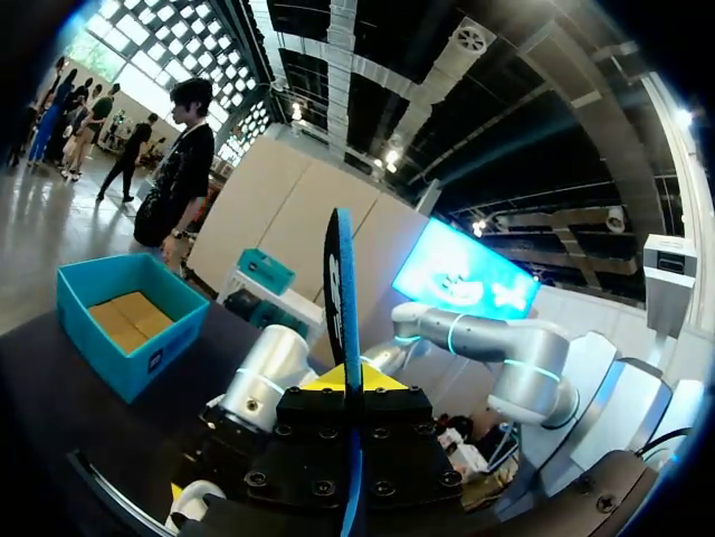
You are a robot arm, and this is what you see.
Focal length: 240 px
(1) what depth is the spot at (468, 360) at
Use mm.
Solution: roughly 2326 mm
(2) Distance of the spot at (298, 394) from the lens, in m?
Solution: roughly 0.083 m
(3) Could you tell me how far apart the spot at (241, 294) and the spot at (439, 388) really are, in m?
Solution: roughly 2.271 m
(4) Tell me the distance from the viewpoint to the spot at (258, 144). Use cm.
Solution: roughly 212.2 cm
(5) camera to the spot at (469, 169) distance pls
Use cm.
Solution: roughly 483.3 cm
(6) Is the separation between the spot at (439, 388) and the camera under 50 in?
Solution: no
